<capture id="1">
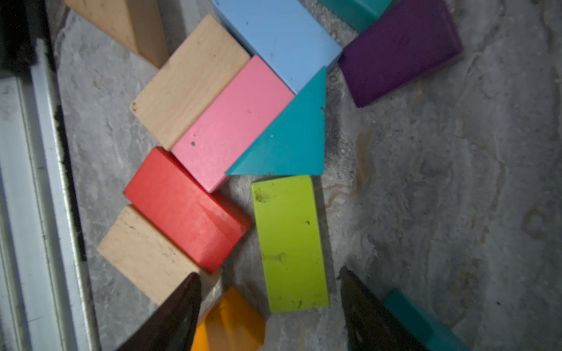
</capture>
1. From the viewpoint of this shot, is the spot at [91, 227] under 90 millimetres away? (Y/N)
N
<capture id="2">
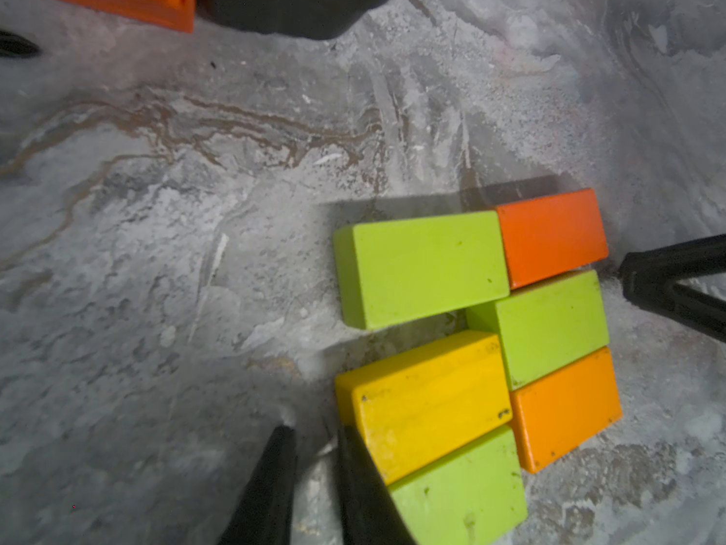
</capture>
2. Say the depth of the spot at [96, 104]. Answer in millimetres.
The spot at [96, 104] has a depth from the camera of 75 millimetres.
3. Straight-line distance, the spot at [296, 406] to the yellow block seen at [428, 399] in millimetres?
A string stretched from the spot at [296, 406] to the yellow block seen at [428, 399] would measure 40 millimetres.
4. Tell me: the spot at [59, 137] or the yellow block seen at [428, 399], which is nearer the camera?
Looking at the spot at [59, 137] and the yellow block seen at [428, 399], the camera sits closer to the spot at [59, 137].
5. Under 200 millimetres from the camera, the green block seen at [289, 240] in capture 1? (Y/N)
Y
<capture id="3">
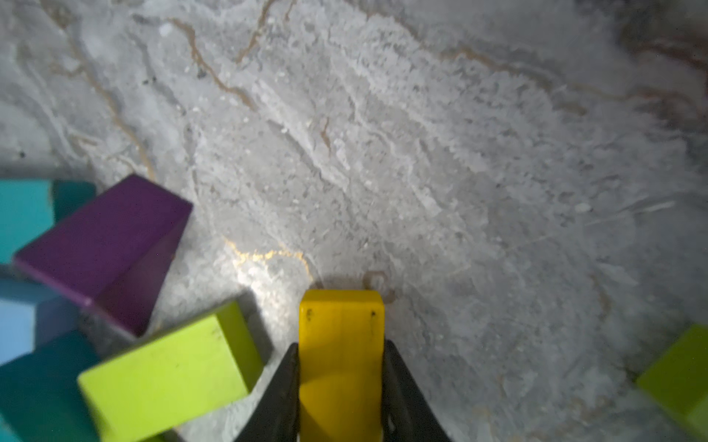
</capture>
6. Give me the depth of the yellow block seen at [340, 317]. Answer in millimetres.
Measured from the camera, the yellow block seen at [340, 317] is 81 millimetres away.
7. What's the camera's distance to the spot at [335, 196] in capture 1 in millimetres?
The spot at [335, 196] in capture 1 appears at a camera distance of 105 millimetres.
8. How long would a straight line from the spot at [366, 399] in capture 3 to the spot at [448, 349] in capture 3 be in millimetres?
The distance of the spot at [366, 399] in capture 3 from the spot at [448, 349] in capture 3 is about 37 millimetres.
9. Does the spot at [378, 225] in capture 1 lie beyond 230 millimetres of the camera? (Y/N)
N
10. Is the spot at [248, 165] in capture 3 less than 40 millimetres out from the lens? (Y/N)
N
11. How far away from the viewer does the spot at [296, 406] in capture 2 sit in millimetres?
The distance between the lens and the spot at [296, 406] in capture 2 is 98 millimetres.
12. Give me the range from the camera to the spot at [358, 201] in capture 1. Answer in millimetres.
The camera sees the spot at [358, 201] in capture 1 at a depth of 104 millimetres.
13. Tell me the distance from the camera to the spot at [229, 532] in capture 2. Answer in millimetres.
The spot at [229, 532] in capture 2 has a depth from the camera of 59 millimetres.
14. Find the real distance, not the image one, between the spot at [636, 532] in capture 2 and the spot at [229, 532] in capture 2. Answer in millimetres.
The direct distance between the spot at [636, 532] in capture 2 and the spot at [229, 532] in capture 2 works out to 203 millimetres.
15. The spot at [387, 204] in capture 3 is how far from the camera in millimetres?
Along the camera's viewing axis, the spot at [387, 204] in capture 3 is 94 millimetres out.
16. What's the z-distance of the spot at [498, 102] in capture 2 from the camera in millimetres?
The estimated depth of the spot at [498, 102] in capture 2 from the camera is 149 millimetres.
